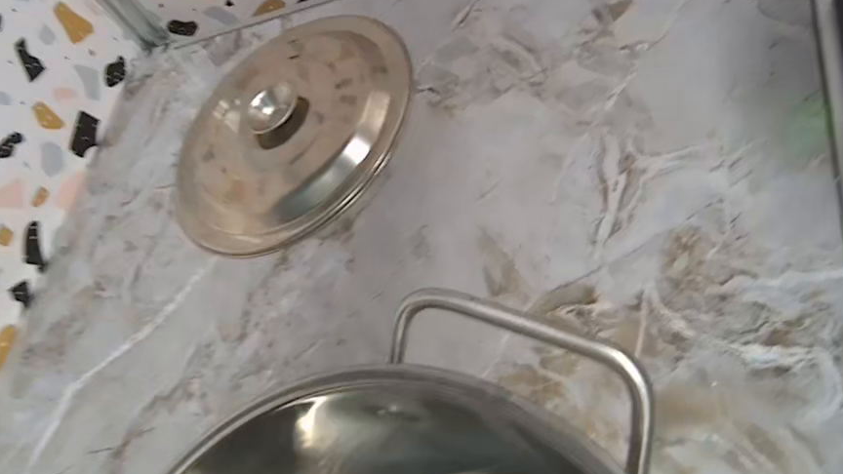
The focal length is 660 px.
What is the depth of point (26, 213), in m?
0.726
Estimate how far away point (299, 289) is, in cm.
52.1
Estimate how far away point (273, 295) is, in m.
0.530
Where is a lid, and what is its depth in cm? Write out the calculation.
Location: (291, 138)
Edges: (190, 236), (393, 33)
Apparent size = sqrt((393 - 190)**2 + (236 - 33)**2) = 287 px
True size ~ 25.7 cm
Distance from the camera = focal length * true size / apparent size = 660 * 25.7 / 287 = 59.1 cm
